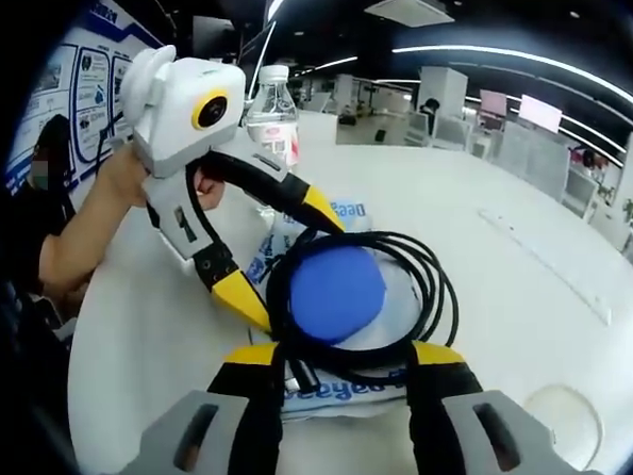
Does the spot at pixel (362, 105) or the spot at pixel (345, 211) sit farther from the camera?

The spot at pixel (362, 105)

Is the spot at pixel (389, 213) at a shallower depth than the spot at pixel (269, 326)? True or false?

False

Range to the spot at pixel (322, 388) in millimeters?

95 mm

Is the spot at pixel (339, 61) less than 2000 mm away from where the picture was taken? True or false?

False

Depth reading at the spot at pixel (532, 261) in millimeters?

200 mm

What is the true 3D distance from the spot at pixel (345, 211) to the spot at pixel (322, 388) in millimeters?

183 mm

